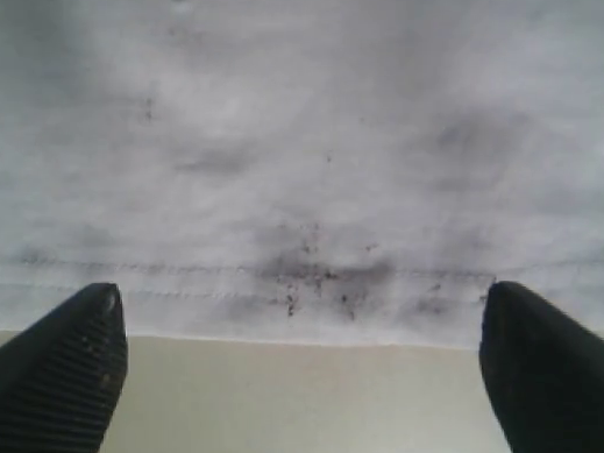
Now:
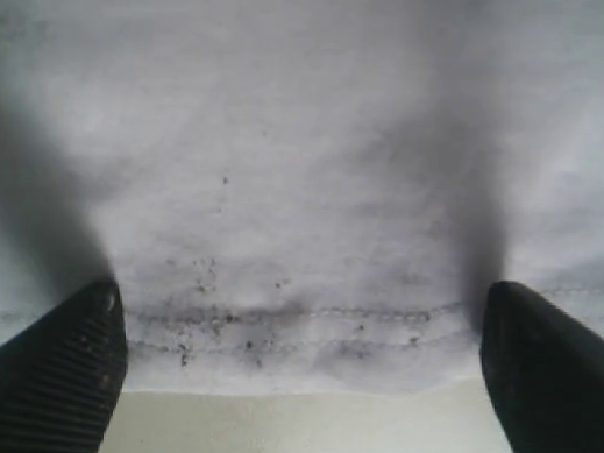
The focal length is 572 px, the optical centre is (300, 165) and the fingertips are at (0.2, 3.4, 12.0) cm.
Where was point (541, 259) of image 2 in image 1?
[590, 226]
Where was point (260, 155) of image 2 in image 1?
[358, 138]
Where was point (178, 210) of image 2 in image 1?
[291, 183]
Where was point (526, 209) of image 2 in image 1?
[577, 186]
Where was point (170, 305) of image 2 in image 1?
[281, 262]
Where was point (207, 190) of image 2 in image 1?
[314, 167]
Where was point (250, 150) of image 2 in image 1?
[350, 134]
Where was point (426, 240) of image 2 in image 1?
[494, 211]
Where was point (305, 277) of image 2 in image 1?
[391, 242]
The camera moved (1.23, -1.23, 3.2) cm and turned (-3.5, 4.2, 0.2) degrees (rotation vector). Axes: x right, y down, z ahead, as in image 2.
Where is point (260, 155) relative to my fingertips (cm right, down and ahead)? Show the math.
In image 1: (358, 138)
Lens distortion: small
Corrected for the turn = (358, 138) rotated by (3.5, -4.2, -0.2) degrees = (316, 103)
Disparity in x = 316 − 260 = 56 px
Pixels from centre = 316 − 300 = 16 px
Depth = (focal length × move right − pixels from centre × move ahead) / disparity = (572 × 1.23 − 16 × 3.2) / 56 = (703.56 − 51.2) / 56 = 652.36 / 56 = 11.6 cm
Right of the camera = (x − centre x) × depth / focal length = (260 − 300) × 11.6 / 572 = -0.8 cm
Down from the camera = (y − centre y) × depth / focal length = (155 − 165) × 11.6 / 572 = -0.2 cm
From the fingertips = (right, down, depth) − fingertips = (-0.8, -0.2, 11.6) − (0.2, 3.4, 12.0) = (-1.0, -3.6, -0.4) cm
Between the fingers? no
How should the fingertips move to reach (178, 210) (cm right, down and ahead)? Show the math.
In image 1: (291, 183)
Lens distortion: small
Corrected for the turn = (291, 183) rotated by (3.5, -4.2, -0.2) degrees = (249, 148)
Disparity in x = 249 − 178 = 71 px
Pixels from centre = 249 − 300 = -51 px
Depth = (focal length × move right − pixels from centre × move ahead) / disparity = (572 × 1.23 − (-51) × 3.2) / 71 = (703.56 − (-163.2)) / 71 = 866.76 / 71 = 12.2 cm
Right of the camera = (x − centre x) × depth / focal length = (178 − 300) × 12.2 / 572 = -2.6 cm
Down from the camera = (y − centre y) × depth / focal length = (210 − 165) × 12.2 / 572 = 1.0 cm
From the fingertips = (right, down, depth) − fingertips = (-2.6, 1.0, 12.2) − (0.2, 3.4, 12.0) = (-2.8, -2.4, 0.2) cm
Between the fingers? no
